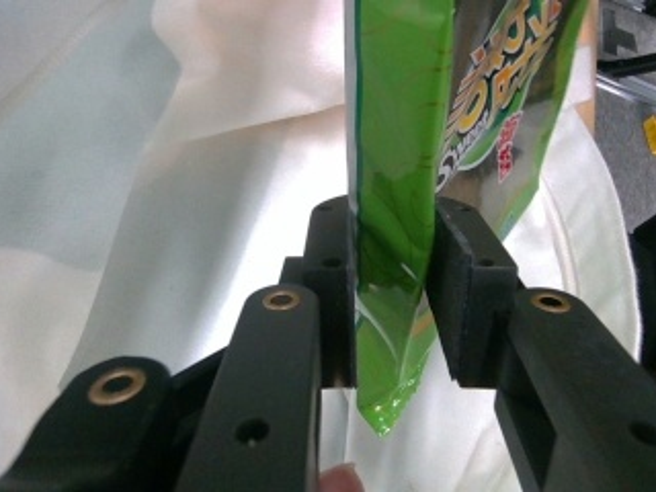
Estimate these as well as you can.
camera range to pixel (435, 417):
7 in.
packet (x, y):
(408, 152)
